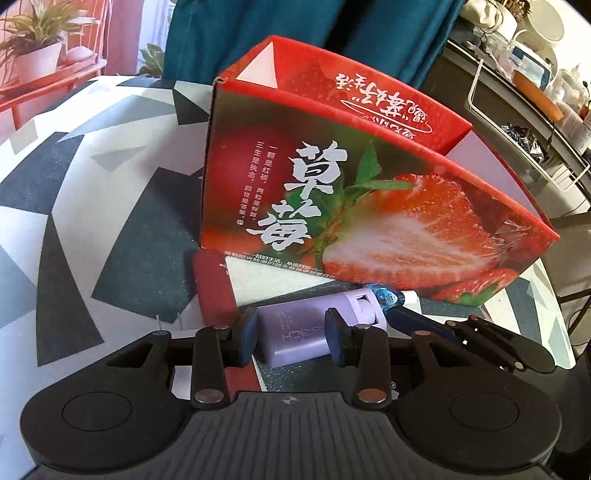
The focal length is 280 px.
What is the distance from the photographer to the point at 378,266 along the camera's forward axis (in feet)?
0.67

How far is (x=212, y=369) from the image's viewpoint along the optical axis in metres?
0.07

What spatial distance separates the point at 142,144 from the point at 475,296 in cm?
39.3

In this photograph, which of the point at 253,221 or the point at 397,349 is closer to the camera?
the point at 397,349

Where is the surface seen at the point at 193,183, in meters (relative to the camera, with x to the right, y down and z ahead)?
(-0.092, -0.062, 0.243)

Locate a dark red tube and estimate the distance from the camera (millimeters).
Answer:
[214, 291], 175 millimeters

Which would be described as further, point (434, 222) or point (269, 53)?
point (269, 53)

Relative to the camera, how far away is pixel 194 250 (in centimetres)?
19.9

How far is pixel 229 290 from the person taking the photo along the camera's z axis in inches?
7.00

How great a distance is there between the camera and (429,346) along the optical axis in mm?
82

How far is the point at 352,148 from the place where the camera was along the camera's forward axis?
0.431ft

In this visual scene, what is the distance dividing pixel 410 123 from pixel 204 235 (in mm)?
302

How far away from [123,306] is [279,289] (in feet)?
0.37

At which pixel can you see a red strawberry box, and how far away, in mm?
(369, 207), 159 mm

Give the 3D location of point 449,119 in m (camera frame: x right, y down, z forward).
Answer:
(0.218, -0.180, 0.304)

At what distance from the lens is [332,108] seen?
0.12 m

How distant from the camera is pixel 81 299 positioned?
0.476 feet

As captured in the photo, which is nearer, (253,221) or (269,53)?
(253,221)

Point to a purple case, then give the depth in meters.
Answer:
[295,332], 0.152 meters

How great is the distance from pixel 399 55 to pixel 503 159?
0.25m
